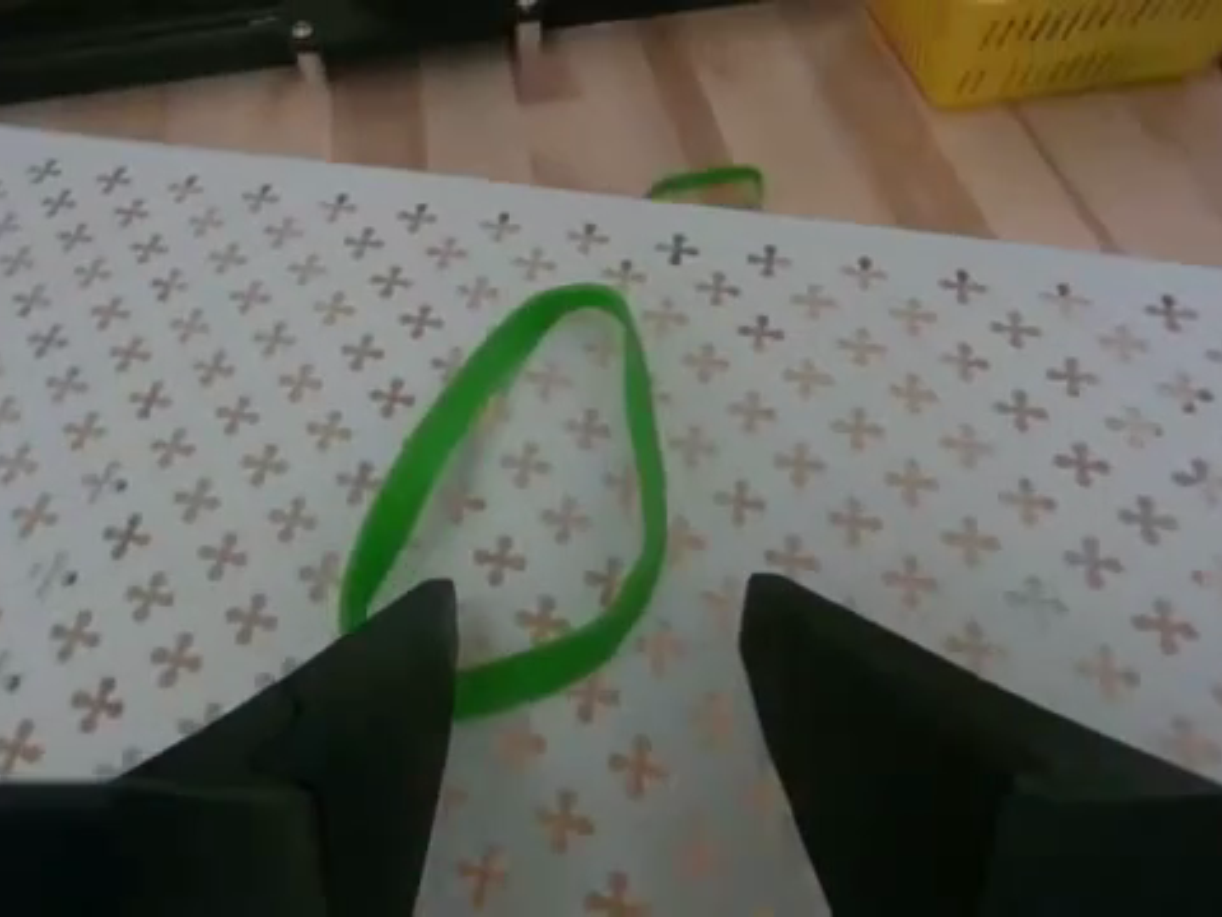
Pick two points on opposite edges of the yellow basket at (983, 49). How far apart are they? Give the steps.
Actual span ≈ 13.2 cm
Opposite edges: (899, 53), (1220, 53)
Apparent span = 1220 − 899 = 321 px
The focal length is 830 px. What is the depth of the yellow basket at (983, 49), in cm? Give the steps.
Depth = focal length × actual span / apparent span = 830 × 13.2 / 321 = 34.1 cm
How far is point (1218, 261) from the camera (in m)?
0.296
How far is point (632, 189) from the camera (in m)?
0.333
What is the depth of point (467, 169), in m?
0.345
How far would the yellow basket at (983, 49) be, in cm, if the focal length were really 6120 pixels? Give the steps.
Depth = focal length × actual span / apparent span = 6120 × 13.2 / 321 = 251.7 cm
